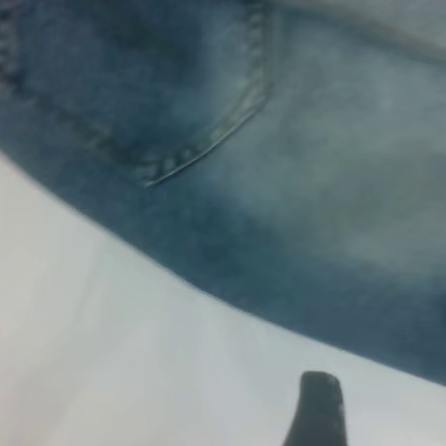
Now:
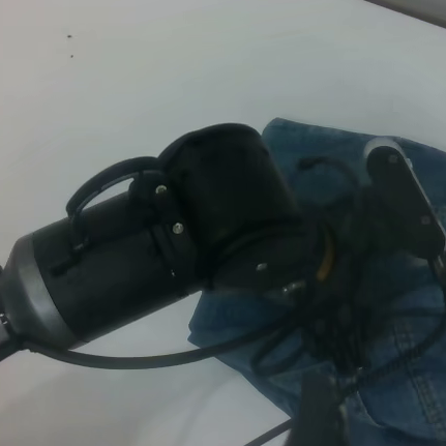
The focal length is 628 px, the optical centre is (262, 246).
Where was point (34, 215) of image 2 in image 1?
out of view
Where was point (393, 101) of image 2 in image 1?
out of view
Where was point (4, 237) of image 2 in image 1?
out of view
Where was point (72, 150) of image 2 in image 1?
out of view
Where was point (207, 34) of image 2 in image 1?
out of view
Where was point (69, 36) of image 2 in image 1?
out of view
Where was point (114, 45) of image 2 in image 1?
out of view
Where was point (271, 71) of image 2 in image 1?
out of view
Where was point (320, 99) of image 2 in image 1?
out of view
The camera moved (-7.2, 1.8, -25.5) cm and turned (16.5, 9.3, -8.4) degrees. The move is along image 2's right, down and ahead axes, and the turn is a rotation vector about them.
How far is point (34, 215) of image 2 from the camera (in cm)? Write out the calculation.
Same point in image 1: out of view, so can't triangulate
Depth ≈ 67.2 cm
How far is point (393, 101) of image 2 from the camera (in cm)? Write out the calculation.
Same point in image 1: out of view, so can't triangulate
Depth ≈ 59.0 cm
